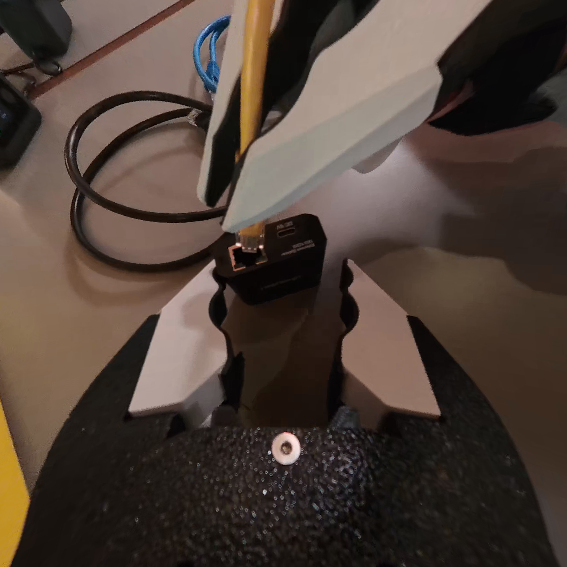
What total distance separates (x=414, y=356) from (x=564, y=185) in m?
0.20

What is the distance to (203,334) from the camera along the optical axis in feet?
0.27

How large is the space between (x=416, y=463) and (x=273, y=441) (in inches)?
1.15

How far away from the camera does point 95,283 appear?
171mm

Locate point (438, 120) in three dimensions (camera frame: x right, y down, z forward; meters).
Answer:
(0.053, -0.056, 0.082)

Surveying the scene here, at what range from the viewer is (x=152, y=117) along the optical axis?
21.7 cm

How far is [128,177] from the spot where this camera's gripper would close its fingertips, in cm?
16.2

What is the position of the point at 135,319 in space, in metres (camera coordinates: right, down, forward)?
(-0.098, 0.024, 0.158)

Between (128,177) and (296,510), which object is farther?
(128,177)

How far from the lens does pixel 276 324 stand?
14.8 cm

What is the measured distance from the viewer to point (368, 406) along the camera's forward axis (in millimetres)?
66

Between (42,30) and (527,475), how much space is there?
497 mm

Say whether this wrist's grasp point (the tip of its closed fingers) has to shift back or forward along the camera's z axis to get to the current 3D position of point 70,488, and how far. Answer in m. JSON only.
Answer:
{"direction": "back", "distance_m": 0.105}

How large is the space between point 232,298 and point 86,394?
98mm

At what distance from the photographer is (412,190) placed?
173 millimetres

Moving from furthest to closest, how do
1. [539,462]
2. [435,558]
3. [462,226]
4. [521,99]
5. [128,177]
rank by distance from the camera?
[128,177], [462,226], [539,462], [521,99], [435,558]

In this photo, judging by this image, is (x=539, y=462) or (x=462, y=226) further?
(x=462, y=226)

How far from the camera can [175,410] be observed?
61mm

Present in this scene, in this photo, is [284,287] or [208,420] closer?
[208,420]

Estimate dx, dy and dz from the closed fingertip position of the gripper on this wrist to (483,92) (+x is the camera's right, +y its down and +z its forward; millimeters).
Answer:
(52, -34, -91)

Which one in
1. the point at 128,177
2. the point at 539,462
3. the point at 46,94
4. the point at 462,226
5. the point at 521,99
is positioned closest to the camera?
the point at 521,99

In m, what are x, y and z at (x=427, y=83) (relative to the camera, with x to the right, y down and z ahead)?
(0.029, -0.041, 0.048)

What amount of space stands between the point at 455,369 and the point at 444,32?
0.08 meters

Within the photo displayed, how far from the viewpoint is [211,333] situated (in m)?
0.08

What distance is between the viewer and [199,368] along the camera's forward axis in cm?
7.0

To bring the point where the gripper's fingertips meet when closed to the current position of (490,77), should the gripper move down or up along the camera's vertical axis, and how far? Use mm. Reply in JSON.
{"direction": "up", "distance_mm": 35}
